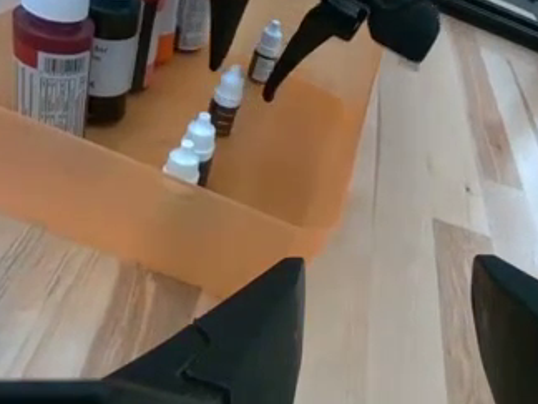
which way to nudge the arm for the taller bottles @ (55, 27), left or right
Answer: Left.
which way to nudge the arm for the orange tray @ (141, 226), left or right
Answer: Left.
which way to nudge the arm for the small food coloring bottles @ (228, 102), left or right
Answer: Left.
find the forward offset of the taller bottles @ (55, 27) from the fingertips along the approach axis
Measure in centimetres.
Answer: 15.5 cm.
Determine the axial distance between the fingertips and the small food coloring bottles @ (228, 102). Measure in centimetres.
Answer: 24.6 cm.
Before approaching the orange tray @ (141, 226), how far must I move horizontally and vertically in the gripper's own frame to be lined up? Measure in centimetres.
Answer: Left by 10.3 cm; down by 4.4 cm.
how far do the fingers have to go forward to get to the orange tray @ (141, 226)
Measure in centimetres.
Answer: 12.7 cm.
